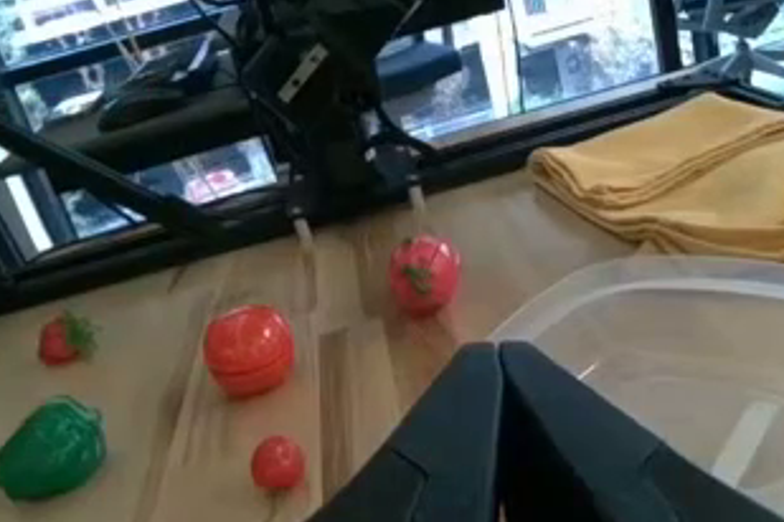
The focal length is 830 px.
Query: Suppose the tomato @ (424, 262) and the green pepper @ (52, 452) swapped positions. From the camera's view, which side of the tomato @ (424, 262) would the green pepper @ (52, 452) sit on, right or left?
Result: right
Query: Suppose the green pepper @ (52, 452) is dragged straight away from the tomato @ (424, 262). Which way does it move in the camera's view, right or left?
Result: left
